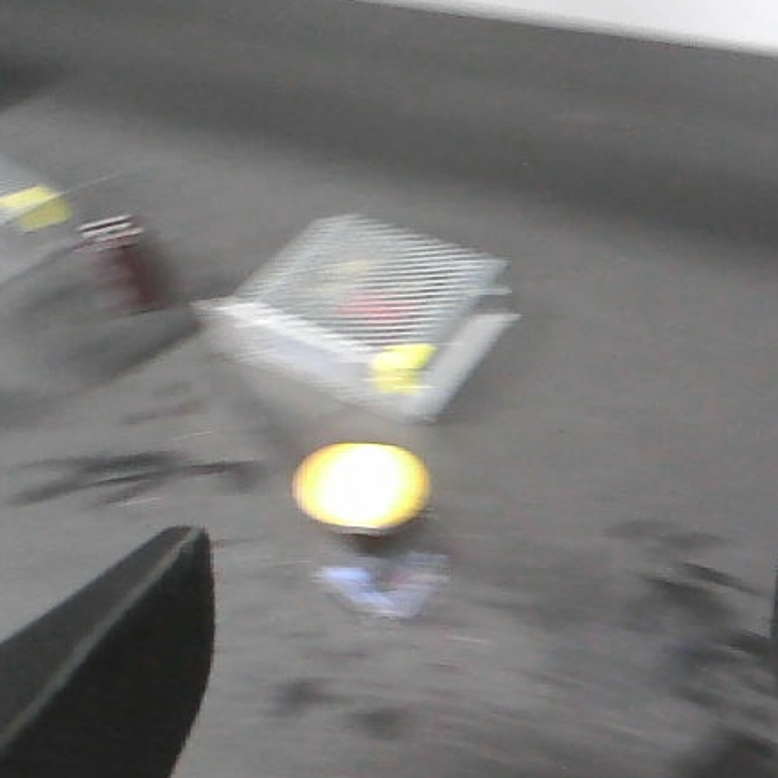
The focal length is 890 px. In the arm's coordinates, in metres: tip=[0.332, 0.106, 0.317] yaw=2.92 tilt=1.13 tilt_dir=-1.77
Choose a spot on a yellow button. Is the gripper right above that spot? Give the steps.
Yellow button: at (351, 486)
Going straight down, the gripper lands: below the image
Gap right in the image ≈ -0.060 m
Gap up in the image ≈ 0.141 m
Image right, in the arm's axes = (cos(yaw), sin(yaw)) = (cos(2.92), sin(2.92)) = (-0.976, 0.220)
Image up, in the arm's axes = (-sin(yaw), cos(yaw)) = (-0.220, -0.976)
Move = gap right · image right + gap up · image up = -0.060 · (-0.976, 0.220) + 0.141 · (-0.220, -0.976) = (0.028, -0.151) m
Goal = tip + move = (0.332, 0.106) + (0.028, -0.151) = (0.360, -0.045) m
Distance to move = √(0.028² + (-0.151)²) = 0.154 m
Lined up (within 0.02 m)? 0.154 ≥ 0.02, so no
